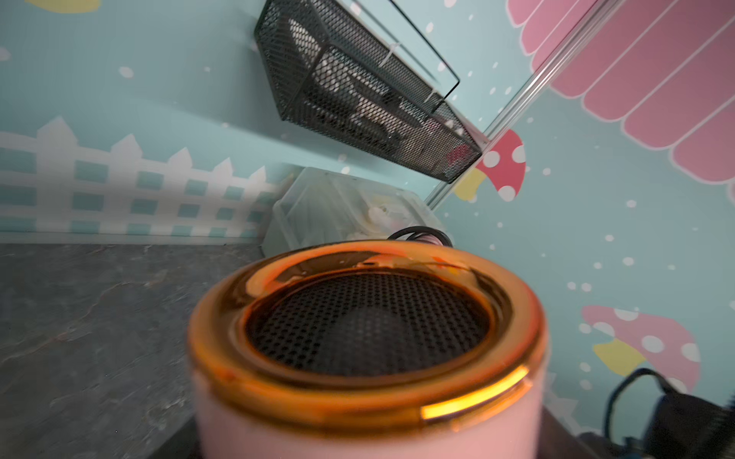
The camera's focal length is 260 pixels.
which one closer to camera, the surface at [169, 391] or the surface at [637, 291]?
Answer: The surface at [169, 391], by the look of it.
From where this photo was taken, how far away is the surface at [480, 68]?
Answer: Depth: 588 mm.
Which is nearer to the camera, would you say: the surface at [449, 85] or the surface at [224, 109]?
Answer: The surface at [224, 109], by the look of it.
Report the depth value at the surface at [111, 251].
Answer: It's about 374 mm away.
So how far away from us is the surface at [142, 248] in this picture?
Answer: It's about 402 mm away.
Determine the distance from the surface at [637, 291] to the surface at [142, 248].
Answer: I get 955 mm.
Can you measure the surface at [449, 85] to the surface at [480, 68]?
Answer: 85 mm or so.
